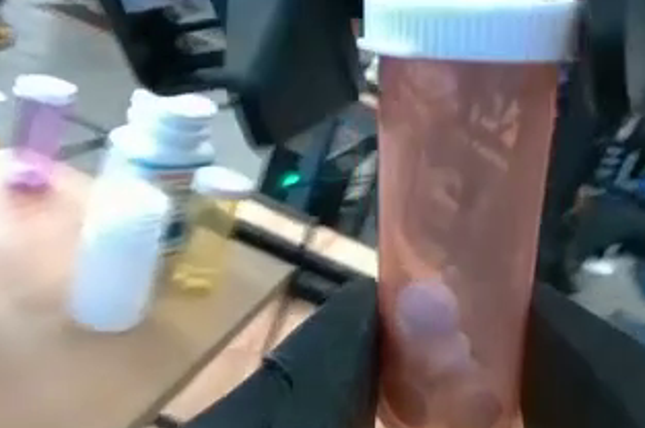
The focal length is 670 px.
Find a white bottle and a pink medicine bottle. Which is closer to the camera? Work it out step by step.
White bottle: pixel (159, 147), depth ≈ 33.2 cm
Pink medicine bottle: pixel (470, 46), depth ≈ 7.8 cm
Depths: 7.8 < 33.2
Answer: pink medicine bottle
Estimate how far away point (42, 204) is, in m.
0.37
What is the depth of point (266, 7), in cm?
12.6
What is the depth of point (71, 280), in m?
0.31
